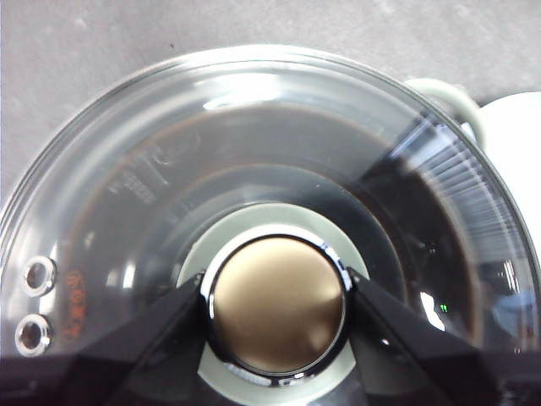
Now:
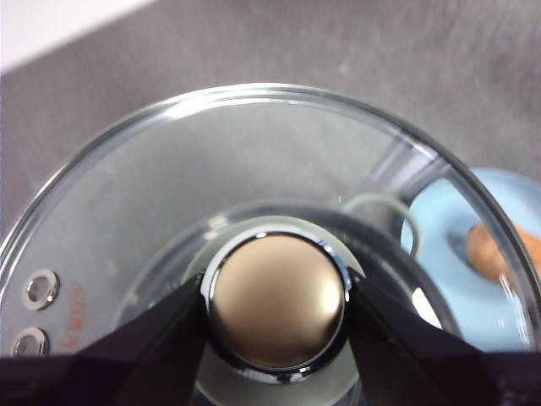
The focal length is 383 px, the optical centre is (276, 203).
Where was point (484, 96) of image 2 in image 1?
out of view
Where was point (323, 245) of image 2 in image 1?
moved
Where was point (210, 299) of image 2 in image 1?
moved
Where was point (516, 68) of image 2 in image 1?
out of view
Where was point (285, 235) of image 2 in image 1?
moved
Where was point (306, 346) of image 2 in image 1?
moved
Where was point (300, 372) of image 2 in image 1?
moved
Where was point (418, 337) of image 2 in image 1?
on the gripper
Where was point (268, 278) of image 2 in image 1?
moved
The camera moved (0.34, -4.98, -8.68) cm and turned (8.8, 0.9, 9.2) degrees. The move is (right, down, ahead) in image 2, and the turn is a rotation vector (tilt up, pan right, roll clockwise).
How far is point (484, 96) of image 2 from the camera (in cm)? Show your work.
In image 1: out of view, so can't triangulate
Depth ~ 51.2 cm
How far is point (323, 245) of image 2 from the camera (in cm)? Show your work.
In image 1: it moved, so can't triangulate
Depth ~ 10.7 cm
